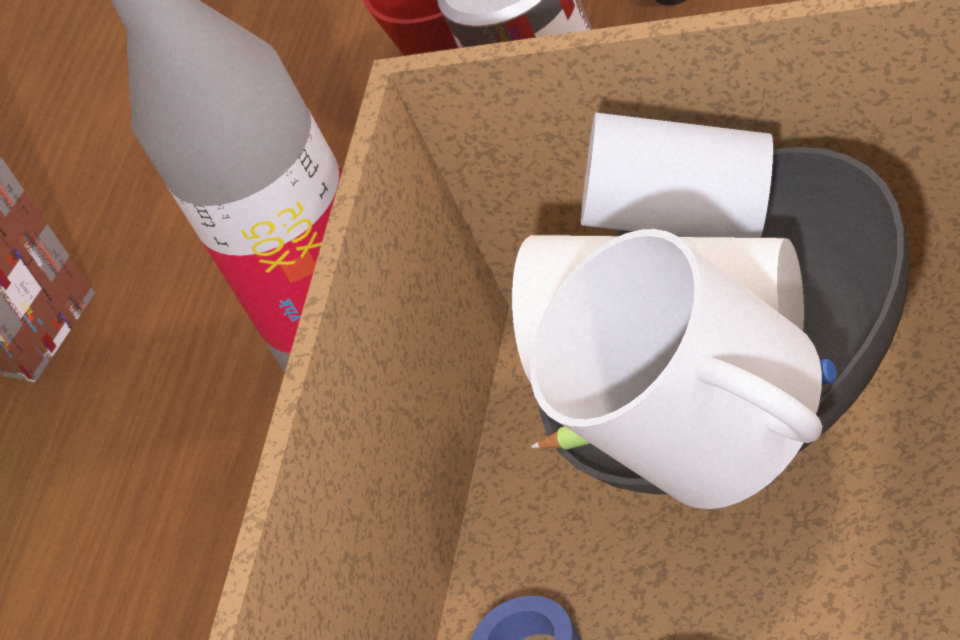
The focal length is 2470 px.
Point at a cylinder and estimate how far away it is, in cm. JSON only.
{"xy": [676, 178], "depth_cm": 105.5}
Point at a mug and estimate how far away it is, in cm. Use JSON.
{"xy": [706, 389], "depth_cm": 92.1}
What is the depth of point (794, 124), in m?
1.11
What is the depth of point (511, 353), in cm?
122.5
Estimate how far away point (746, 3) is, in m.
1.34
